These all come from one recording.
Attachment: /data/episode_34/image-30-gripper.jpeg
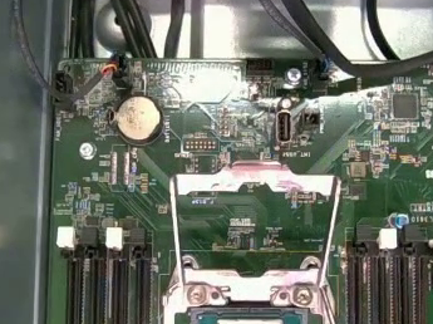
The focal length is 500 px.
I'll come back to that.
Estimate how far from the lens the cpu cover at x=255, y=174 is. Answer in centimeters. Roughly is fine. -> 17cm
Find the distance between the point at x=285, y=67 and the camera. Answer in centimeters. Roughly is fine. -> 24cm
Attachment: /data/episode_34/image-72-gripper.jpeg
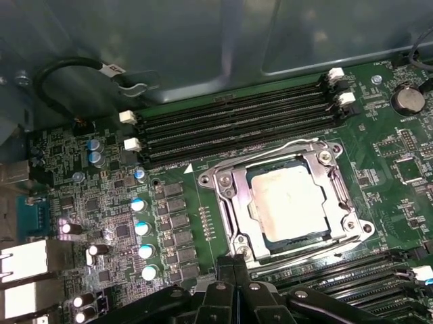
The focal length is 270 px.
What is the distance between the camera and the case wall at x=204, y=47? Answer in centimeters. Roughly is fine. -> 16cm
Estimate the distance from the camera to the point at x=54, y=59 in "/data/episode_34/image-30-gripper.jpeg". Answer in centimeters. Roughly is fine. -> 24cm
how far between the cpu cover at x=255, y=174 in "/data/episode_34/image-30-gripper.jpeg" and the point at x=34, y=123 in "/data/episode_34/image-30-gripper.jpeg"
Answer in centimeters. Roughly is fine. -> 10cm
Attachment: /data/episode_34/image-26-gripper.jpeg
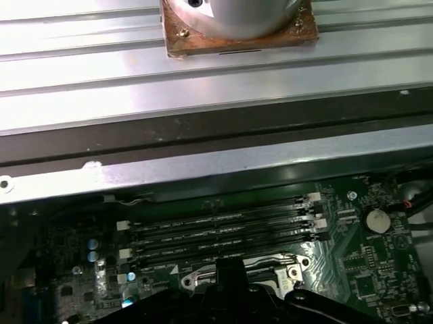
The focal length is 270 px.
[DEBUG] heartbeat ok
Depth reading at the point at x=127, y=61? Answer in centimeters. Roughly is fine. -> 27cm
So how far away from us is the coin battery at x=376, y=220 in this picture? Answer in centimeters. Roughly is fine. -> 22cm
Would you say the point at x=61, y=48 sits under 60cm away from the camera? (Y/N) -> Y
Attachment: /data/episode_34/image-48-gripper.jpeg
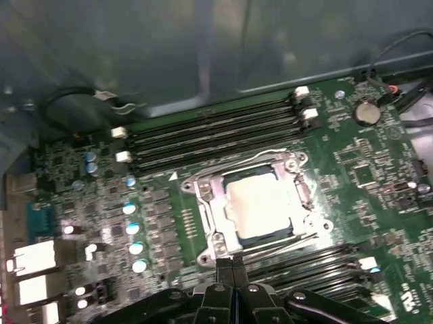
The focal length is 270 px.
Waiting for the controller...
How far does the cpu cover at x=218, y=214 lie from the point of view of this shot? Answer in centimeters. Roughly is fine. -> 20cm
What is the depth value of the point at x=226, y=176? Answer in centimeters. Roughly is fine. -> 21cm
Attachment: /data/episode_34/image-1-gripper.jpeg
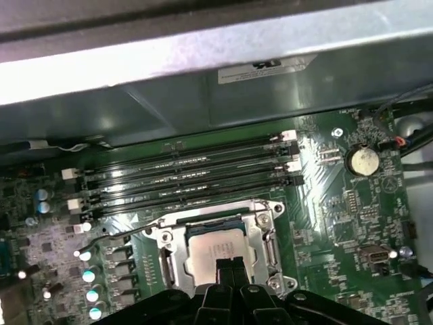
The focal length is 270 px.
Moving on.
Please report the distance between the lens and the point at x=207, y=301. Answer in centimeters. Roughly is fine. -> 10cm
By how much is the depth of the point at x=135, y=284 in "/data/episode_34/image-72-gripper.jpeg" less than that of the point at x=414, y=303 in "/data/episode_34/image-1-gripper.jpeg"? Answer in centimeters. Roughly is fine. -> 4cm
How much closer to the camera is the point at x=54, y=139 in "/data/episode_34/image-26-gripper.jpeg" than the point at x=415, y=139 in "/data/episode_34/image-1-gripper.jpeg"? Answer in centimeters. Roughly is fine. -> 13cm
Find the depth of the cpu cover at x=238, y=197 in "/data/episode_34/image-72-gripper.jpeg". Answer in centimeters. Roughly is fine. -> 17cm
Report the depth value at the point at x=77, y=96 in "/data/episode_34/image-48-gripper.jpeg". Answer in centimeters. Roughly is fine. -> 17cm
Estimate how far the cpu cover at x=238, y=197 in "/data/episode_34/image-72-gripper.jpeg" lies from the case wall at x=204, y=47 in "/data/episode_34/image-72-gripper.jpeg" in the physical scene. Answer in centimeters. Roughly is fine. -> 9cm
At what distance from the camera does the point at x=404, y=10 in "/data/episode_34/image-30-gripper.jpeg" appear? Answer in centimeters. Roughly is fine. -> 25cm
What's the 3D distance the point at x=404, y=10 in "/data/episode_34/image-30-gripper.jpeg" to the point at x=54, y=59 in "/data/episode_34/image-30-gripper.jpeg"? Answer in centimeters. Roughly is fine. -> 17cm
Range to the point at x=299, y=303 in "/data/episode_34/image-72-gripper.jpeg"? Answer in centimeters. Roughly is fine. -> 10cm
